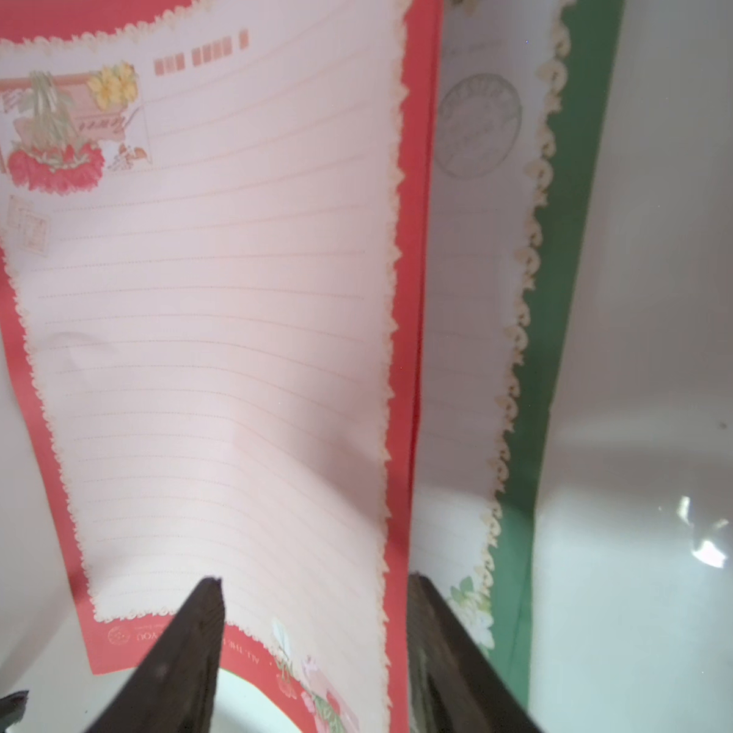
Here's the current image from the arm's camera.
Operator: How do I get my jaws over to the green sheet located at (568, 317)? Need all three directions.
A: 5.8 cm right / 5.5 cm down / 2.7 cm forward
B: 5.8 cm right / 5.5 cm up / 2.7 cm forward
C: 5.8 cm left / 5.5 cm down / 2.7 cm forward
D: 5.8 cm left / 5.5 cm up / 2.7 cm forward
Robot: B
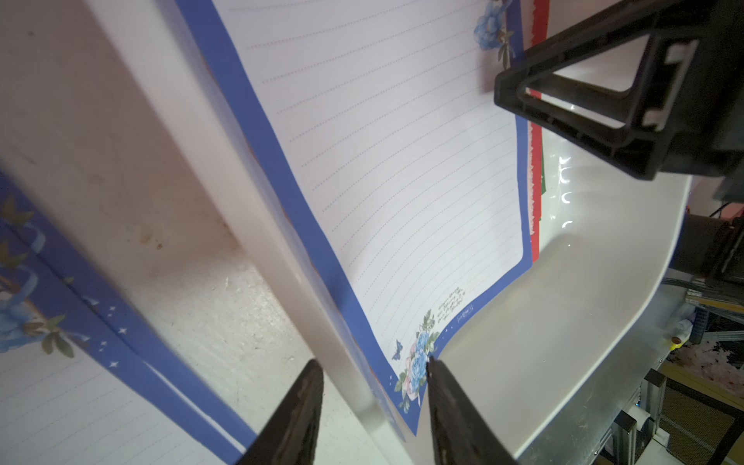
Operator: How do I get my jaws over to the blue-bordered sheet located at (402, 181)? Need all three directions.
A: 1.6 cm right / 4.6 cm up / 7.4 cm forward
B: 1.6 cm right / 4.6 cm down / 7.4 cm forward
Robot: A
